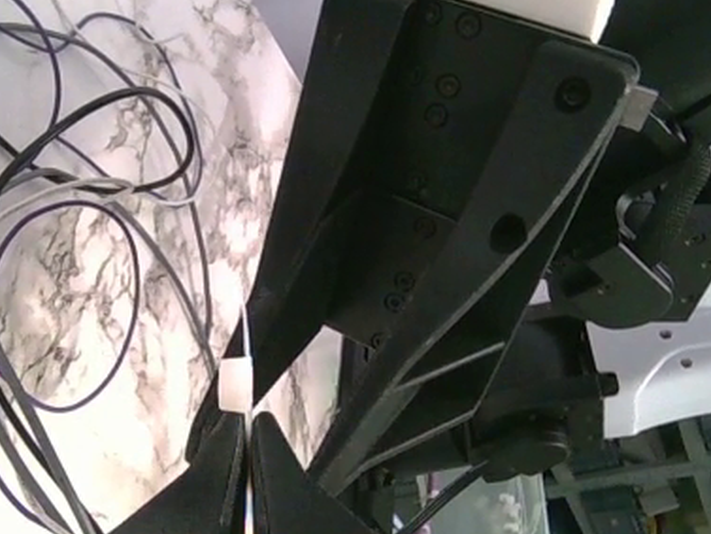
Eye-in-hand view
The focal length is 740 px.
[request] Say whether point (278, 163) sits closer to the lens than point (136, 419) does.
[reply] No.
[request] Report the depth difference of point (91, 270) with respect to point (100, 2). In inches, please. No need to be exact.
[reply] -3 inches.
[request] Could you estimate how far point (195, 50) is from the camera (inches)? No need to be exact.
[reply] 17 inches.
